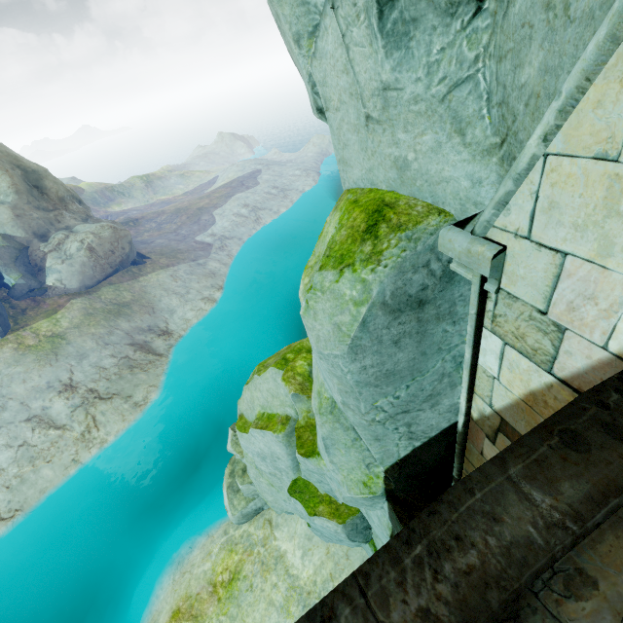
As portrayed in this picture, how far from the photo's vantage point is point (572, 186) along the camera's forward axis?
135cm

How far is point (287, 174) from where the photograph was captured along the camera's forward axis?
2095 inches

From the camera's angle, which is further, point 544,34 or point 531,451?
point 544,34

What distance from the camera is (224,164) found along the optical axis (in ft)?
255

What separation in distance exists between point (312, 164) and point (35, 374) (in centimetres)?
5088

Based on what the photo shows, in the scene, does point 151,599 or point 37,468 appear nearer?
point 151,599

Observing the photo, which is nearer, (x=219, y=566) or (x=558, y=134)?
(x=558, y=134)

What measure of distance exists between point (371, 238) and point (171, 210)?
2016 inches

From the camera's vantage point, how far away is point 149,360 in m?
25.4

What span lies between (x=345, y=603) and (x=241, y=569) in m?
15.7

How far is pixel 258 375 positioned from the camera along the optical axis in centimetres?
1041

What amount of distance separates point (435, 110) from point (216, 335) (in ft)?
90.0

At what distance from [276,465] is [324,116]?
10.4m

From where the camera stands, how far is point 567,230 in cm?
145

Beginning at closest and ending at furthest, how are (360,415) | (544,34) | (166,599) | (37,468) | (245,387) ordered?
(544,34)
(360,415)
(245,387)
(166,599)
(37,468)

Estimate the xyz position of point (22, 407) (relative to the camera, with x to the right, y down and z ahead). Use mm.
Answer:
(-18951, 6296, 20453)

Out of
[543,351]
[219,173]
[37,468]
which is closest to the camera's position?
[543,351]

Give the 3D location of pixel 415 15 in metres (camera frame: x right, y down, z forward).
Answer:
(0.68, -1.96, 2.06)

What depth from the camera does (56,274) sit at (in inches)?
1013

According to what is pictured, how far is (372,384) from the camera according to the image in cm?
354

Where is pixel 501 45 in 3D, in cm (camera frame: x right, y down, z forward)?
(112, -157, 183)

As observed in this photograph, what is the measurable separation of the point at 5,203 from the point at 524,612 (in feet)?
125

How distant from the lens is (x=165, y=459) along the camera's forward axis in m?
21.7
